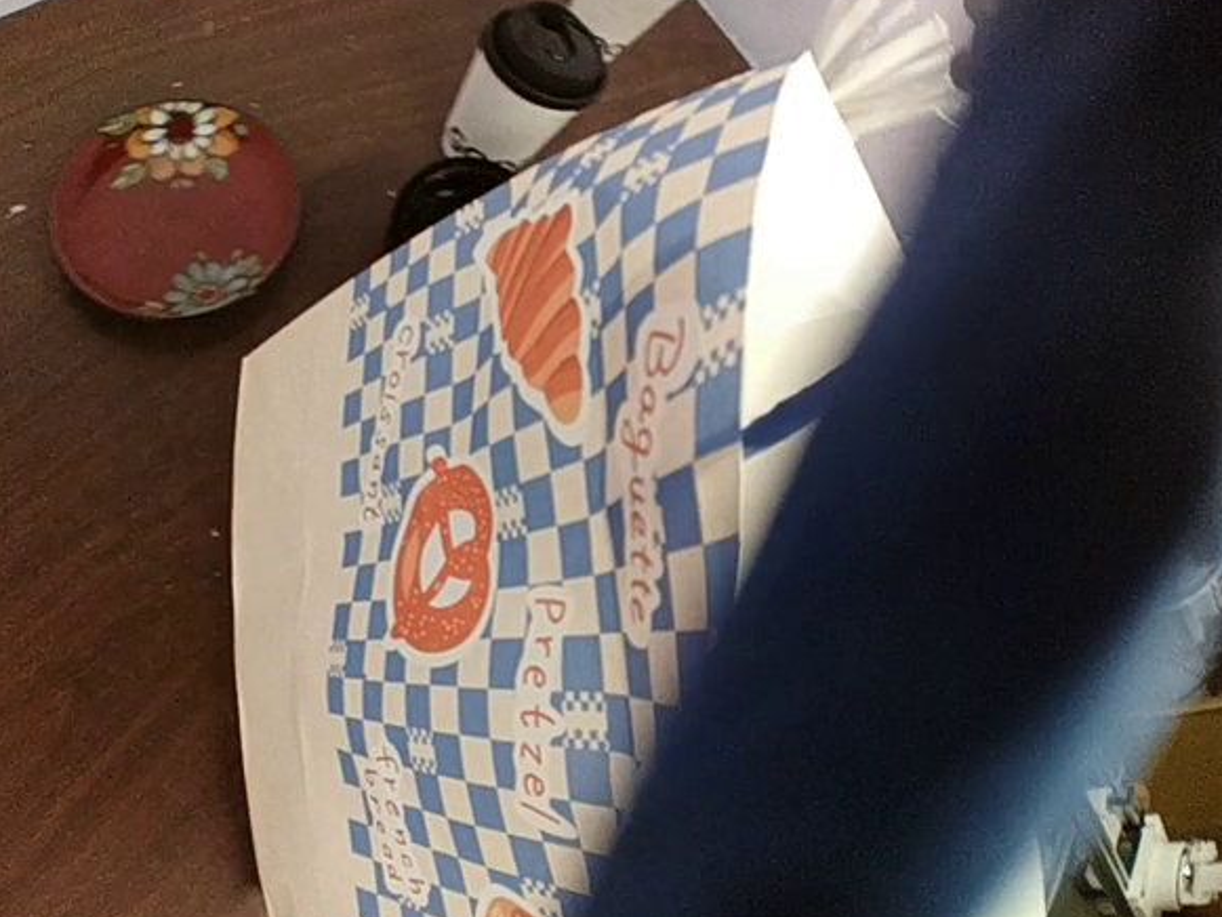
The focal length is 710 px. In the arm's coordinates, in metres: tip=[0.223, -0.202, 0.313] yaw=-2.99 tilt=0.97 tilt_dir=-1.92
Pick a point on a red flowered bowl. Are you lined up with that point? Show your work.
Red flowered bowl: at (173, 215)
Spot straight below the gripper: (353, 740)
Error right in the picture: about -0.171 m
Error up in the picture: about 0.268 m
Picture right, in the arm's axes = (cos(yaw), sin(yaw)) = (cos(-2.99), sin(-2.99)) = (-0.989, -0.151)
Picture up, in the arm's axes = (-sin(yaw), cos(yaw)) = (0.151, -0.989)
Move = error right * picture right + error up * picture up = -0.171 * (-0.989, -0.151) + 0.268 * (0.151, -0.989) = (0.210, -0.239) m
Goal = tip + move = (0.223, -0.202) + (0.210, -0.239) = (0.433, -0.441) m
Length of the move = sqrt(0.210^2 + (-0.239)^2) = 0.318 m
Lined up (within 0.02 m)? 0.318 >= 0.02, so no
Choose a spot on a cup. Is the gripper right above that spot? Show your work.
Cup: at (537, 72)
Spot straight below the gripper: (353, 740)
Error right in the picture: about 0.011 m
Error up in the picture: about 0.375 m
Picture right, in the arm's axes = (cos(yaw), sin(yaw)) = (cos(-2.99), sin(-2.99)) = (-0.989, -0.151)
Picture up, in the arm's axes = (-sin(yaw), cos(yaw)) = (0.151, -0.989)
Move = error right * picture right + error up * picture up = 0.011 * (-0.989, -0.151) + 0.375 * (0.151, -0.989) = (0.046, -0.373) m
Goal = tip + move = (0.223, -0.202) + (0.046, -0.373) = (0.269, -0.575) m
Length of the move = sqrt(0.046^2 + (-0.373)^2) = 0.376 m
Lined up (within 0.02 m)? 0.376 >= 0.02, so no
